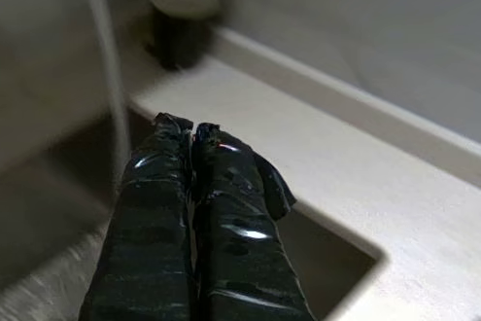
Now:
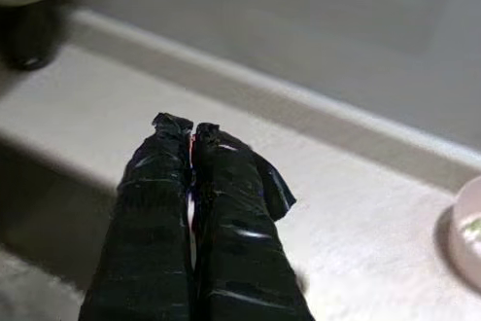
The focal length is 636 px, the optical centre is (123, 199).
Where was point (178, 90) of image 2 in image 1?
[298, 102]
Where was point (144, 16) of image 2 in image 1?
[281, 39]
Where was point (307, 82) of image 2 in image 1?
[413, 106]
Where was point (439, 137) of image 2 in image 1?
out of view
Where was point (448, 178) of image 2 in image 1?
out of view
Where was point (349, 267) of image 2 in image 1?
[427, 253]
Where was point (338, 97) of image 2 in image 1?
[438, 121]
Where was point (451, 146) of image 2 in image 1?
out of view
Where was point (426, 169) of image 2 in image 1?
out of view
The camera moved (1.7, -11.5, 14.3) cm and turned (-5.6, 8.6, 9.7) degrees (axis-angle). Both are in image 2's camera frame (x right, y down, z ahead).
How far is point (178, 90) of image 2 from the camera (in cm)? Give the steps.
Match in image 1: (298, 102)
Lens distortion: small
With the camera's turn undone = (298, 102) rotated by (5.6, -8.6, -9.7) degrees = (178, 21)
Parallax in y = 21 − 90 = -69 px
Pixels from centre = 21 − 199 = -178 px
Depth = (focal length × move down − pixels from centre × move ahead) / parallax = (636 × (-11.5) − (-178) × 14.3) / (-69) = (-7314 − (-2545.4)) / (-69) = -4768.6 / (-69) = 69.1 cm
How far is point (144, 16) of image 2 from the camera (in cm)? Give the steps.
Match in image 1: (281, 39)
Lens distortion: small
With the camera's turn undone = (281, 39) rotated by (5.6, -8.6, -9.7) degrees = (152, -41)
Parallax in y = -41 − 16 = -57 px
Pixels from centre = -41 − 199 = -240 px
Depth = (focal length × move down − pixels from centre × move ahead) / parallax = (636 × (-11.5) − (-240) × 14.3) / (-57) = (-7314 − (-3432)) / (-57) = -3882 / (-57) = 68.1 cm
